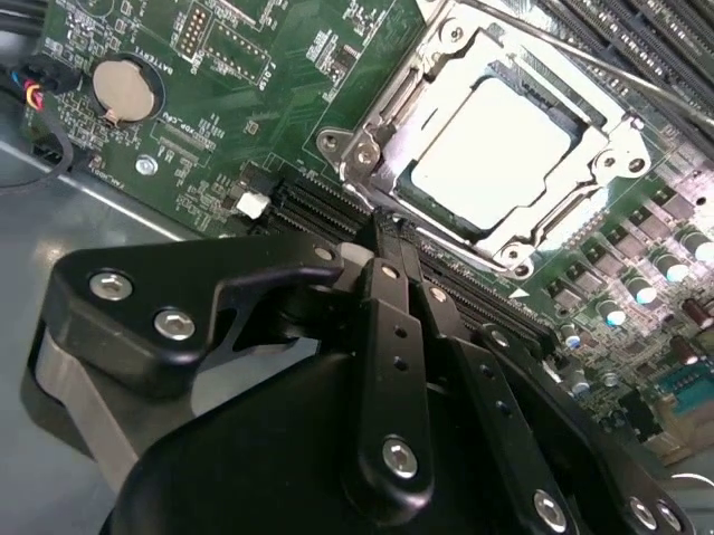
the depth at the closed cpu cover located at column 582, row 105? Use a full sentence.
From the viewpoint of this photo, the closed cpu cover located at column 582, row 105 is 14.5 centimetres away.
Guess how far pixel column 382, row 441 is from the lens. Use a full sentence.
Looking through the camera, pixel column 382, row 441 is about 6.4 centimetres away.
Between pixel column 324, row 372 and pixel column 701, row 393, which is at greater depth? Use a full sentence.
As for pixel column 324, row 372 and pixel column 701, row 393, the farther away is pixel column 701, row 393.
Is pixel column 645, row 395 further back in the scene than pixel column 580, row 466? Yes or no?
yes
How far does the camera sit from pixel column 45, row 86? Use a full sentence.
Relative to the camera, pixel column 45, row 86 sits at a depth of 13.5 centimetres.
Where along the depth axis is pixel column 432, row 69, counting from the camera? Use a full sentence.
In camera coordinates, pixel column 432, row 69 has a depth of 13.7 centimetres.
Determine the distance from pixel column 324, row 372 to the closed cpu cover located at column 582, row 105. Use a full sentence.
Going straight from pixel column 324, row 372 to the closed cpu cover located at column 582, row 105 covers 12.5 centimetres.
